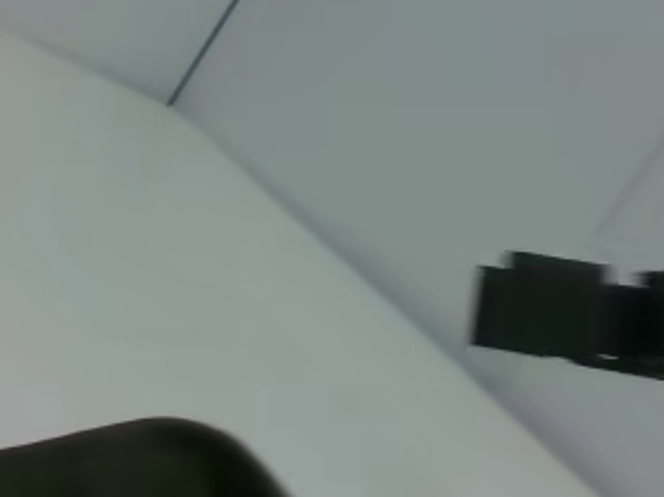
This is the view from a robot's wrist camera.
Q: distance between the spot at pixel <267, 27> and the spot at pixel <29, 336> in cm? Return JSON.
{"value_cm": 65.4}
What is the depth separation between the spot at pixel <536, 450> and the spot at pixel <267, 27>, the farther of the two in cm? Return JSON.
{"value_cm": 25.9}
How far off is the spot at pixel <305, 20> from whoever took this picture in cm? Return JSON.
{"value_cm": 115.0}
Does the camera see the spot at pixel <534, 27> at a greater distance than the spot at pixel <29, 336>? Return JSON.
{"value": true}
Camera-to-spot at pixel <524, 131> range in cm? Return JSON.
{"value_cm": 101.7}
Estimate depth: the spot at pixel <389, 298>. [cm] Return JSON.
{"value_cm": 104.7}
